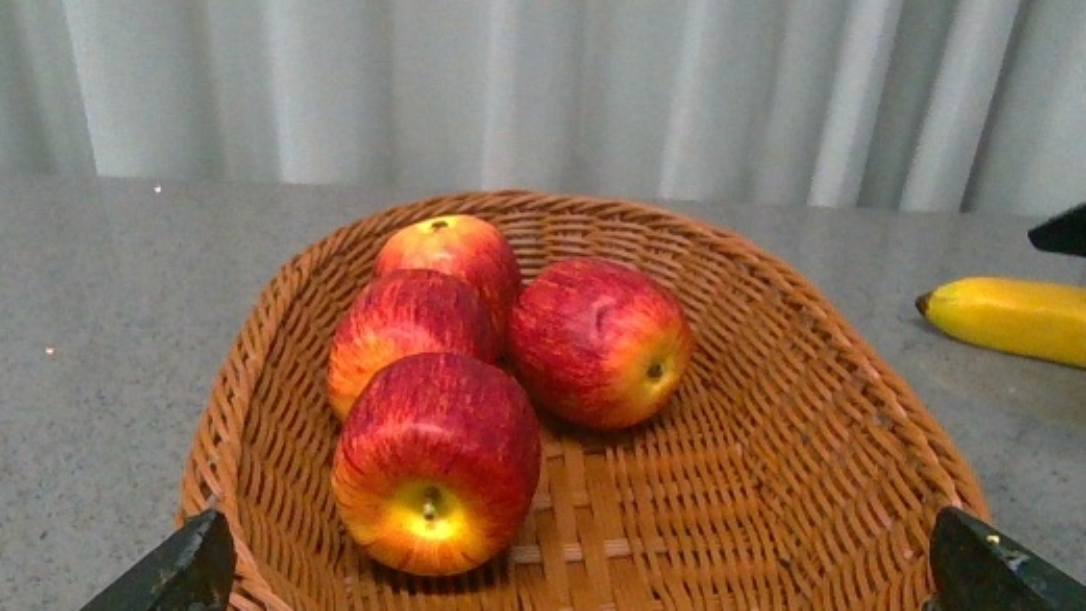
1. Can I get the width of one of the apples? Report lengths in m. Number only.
0.062
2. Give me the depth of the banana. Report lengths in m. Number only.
0.433
